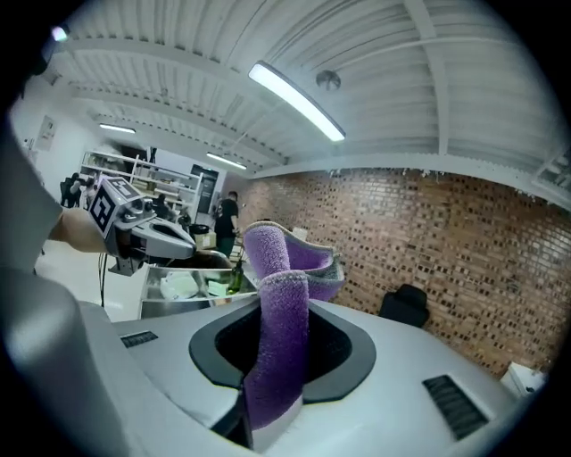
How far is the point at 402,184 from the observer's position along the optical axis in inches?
60.77

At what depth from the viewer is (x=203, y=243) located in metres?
2.807

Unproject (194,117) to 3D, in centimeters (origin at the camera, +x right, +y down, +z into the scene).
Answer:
(-267.6, -355.3, 305.6)

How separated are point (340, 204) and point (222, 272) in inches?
90.95

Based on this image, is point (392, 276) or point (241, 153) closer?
point (392, 276)

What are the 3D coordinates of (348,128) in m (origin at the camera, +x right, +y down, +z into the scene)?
(1.496, -2.219, 2.345)

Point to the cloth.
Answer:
(280, 339)

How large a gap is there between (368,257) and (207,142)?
708.6cm

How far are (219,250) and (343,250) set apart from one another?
9.695 feet

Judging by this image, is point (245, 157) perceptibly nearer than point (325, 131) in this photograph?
No

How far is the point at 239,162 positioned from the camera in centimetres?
608.9

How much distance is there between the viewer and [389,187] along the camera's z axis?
5.589 feet

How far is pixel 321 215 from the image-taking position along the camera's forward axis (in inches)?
105.35

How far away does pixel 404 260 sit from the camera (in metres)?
1.381

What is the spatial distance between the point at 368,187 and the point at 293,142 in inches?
111.25

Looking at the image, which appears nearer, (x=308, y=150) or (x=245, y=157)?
(x=308, y=150)

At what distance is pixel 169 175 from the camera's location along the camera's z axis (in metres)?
4.983

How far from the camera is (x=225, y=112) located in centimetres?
294.9
